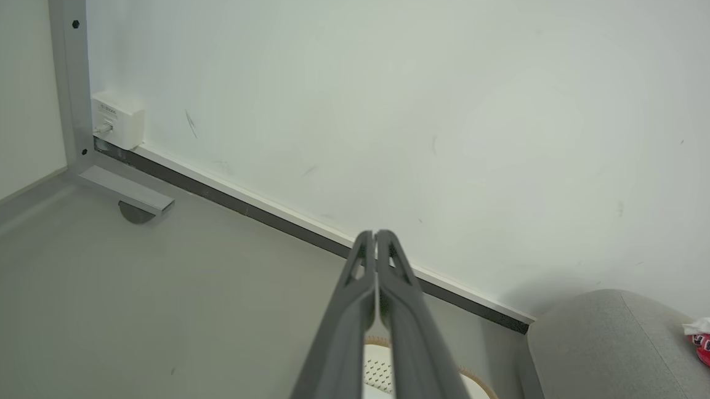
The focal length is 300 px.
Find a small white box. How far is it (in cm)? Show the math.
Pixel: (117, 115)
Endpoints: (117, 97), (117, 146)
Size in pixels = 146 - 97 = 49 px
True size: about 9.9 cm
Distance from the camera = focal length * true size / size in pixels = 300 * 9.9 / 49 = 60.6 cm
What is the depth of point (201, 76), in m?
0.57
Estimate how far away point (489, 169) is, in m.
0.61
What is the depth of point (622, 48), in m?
0.46
